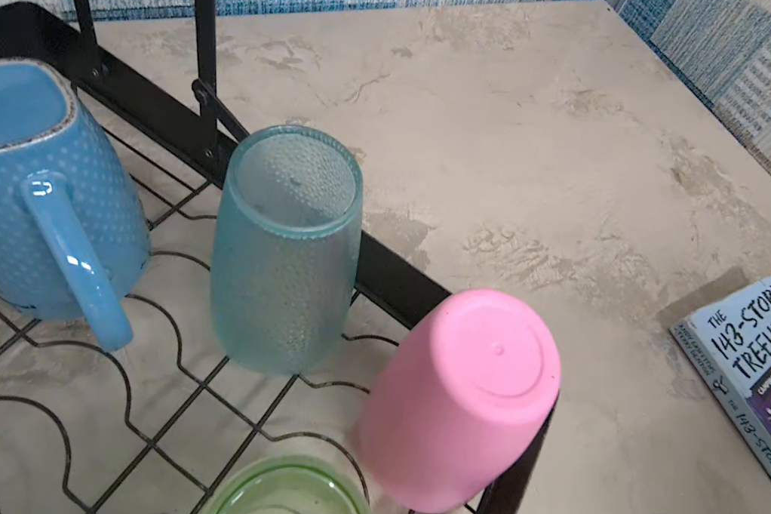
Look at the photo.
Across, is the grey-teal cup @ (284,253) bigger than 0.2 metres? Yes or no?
no
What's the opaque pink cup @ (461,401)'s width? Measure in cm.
6.7 centimetres
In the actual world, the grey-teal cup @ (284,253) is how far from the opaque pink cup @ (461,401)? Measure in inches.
3.6 inches
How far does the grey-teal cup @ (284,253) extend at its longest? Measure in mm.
127 millimetres
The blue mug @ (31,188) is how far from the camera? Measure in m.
0.205 metres
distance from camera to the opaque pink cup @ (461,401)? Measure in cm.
19.7 centimetres
